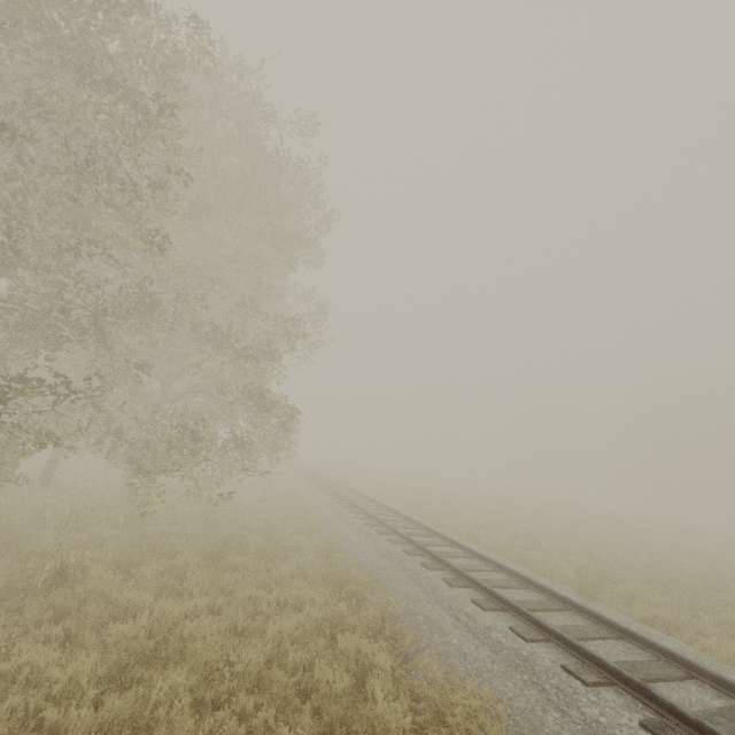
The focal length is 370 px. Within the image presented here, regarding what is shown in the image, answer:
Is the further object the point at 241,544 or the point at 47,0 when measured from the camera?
the point at 241,544

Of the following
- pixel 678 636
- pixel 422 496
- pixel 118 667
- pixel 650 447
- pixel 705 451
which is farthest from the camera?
pixel 650 447

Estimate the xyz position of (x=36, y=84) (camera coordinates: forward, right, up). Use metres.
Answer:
(7.91, -7.14, 6.10)

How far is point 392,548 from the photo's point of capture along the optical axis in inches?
408

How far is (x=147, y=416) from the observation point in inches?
564

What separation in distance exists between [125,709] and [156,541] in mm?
5555

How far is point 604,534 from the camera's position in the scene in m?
19.5

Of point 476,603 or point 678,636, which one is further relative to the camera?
point 678,636

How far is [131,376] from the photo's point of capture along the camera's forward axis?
8617 mm

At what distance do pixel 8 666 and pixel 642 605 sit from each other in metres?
11.2

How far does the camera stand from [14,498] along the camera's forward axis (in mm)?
10758

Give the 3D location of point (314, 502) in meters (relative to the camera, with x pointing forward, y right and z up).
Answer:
(17.27, -2.51, -6.34)

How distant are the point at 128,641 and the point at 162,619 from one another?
0.50 meters

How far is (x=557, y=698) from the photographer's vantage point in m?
4.62

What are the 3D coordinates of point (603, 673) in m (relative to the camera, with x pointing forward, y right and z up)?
(5.01, 3.22, -4.17)

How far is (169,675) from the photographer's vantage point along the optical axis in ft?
14.5

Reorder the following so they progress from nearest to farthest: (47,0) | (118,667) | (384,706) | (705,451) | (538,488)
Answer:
(384,706) → (118,667) → (47,0) → (705,451) → (538,488)

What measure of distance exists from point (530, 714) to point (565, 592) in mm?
5725

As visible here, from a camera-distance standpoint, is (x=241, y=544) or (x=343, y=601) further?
(x=241, y=544)

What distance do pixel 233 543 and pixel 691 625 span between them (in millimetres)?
11157

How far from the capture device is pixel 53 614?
5.62 metres

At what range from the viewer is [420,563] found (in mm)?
9148
